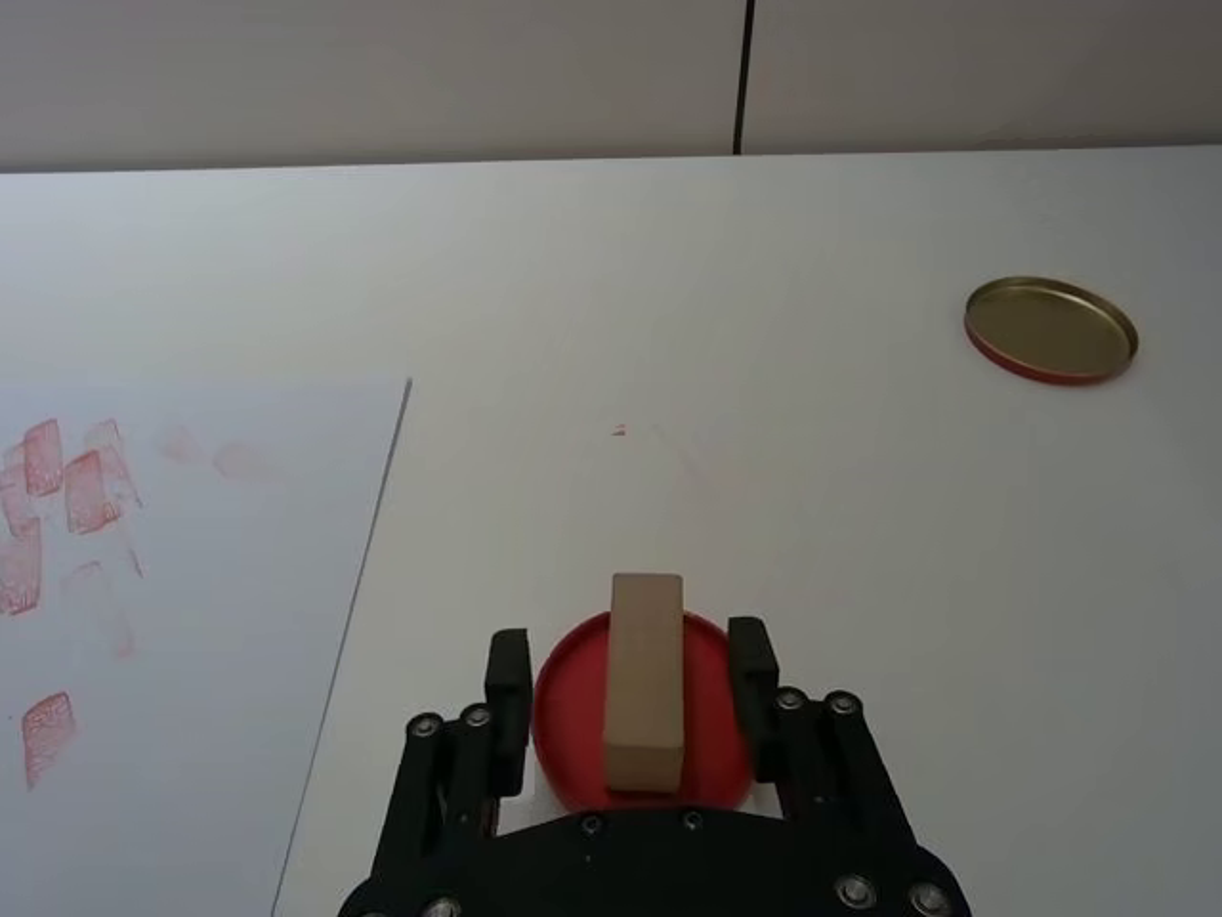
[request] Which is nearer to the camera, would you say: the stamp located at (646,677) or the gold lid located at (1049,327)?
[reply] stamp
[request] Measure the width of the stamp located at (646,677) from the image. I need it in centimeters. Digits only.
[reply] 1.7
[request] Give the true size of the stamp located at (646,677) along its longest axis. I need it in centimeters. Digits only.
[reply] 4.9
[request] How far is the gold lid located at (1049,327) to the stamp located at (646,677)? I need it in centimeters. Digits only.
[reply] 26.2
